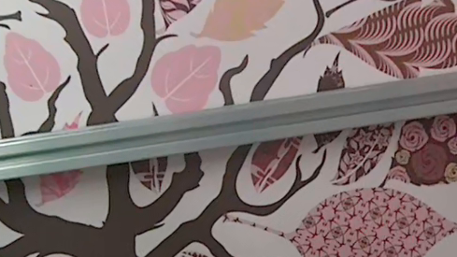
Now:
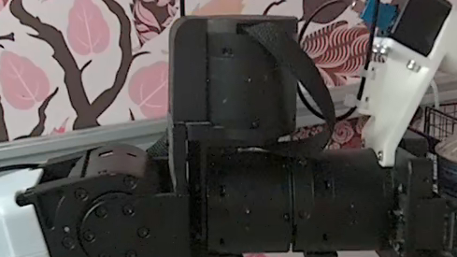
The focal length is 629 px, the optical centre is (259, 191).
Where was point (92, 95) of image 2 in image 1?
[110, 85]
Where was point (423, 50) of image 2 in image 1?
moved
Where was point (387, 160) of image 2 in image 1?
moved
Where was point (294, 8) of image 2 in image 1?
out of view
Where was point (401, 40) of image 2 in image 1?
moved
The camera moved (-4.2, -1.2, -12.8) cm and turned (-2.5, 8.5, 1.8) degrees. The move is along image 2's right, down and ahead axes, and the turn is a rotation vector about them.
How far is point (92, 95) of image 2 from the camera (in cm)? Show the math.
In image 1: (110, 85)
Lens distortion: small, but non-square pixels can throw off triangulation
Depth ≈ 65.4 cm
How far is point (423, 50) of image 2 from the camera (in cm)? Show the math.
In image 1: it moved, so can't triangulate
Depth ≈ 33.8 cm
